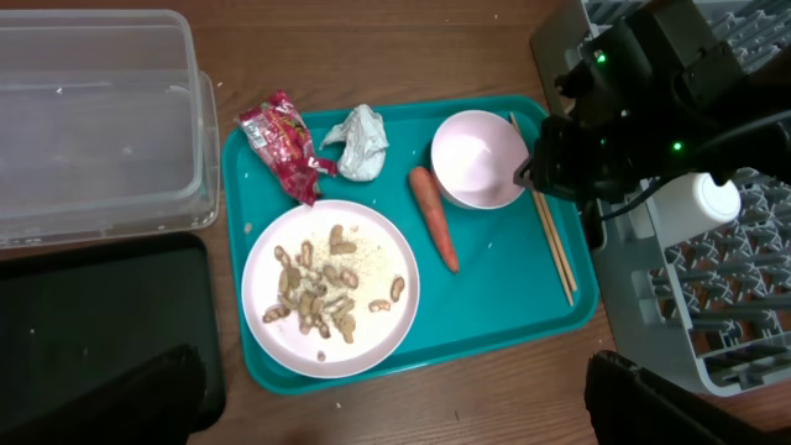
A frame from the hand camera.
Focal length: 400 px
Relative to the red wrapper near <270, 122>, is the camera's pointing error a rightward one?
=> Yes
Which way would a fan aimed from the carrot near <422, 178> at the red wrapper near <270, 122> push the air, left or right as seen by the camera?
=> Left
